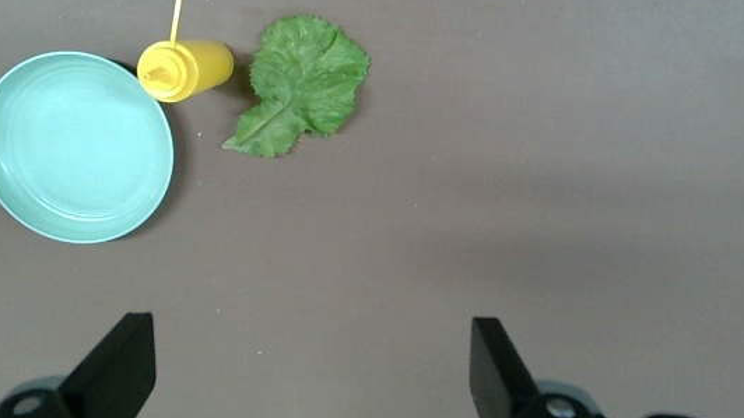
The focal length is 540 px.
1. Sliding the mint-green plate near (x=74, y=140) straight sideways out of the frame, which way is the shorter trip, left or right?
Left.
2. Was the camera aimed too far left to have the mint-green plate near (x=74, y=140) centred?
No.
